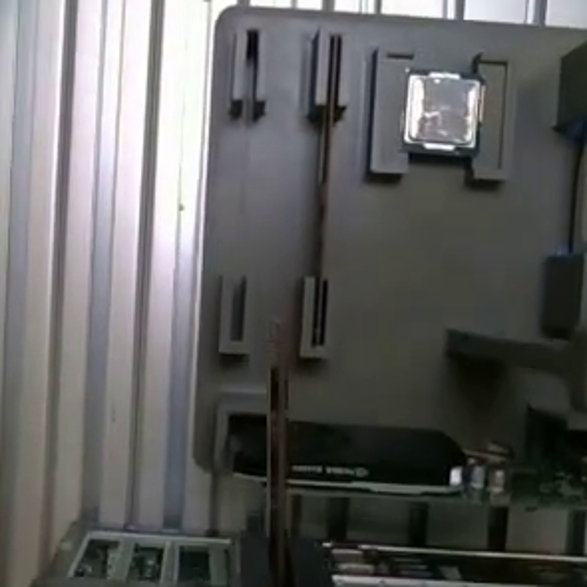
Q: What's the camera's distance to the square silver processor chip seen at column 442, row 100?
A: approx. 35.2 cm
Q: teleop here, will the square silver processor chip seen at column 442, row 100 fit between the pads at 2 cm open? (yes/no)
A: no
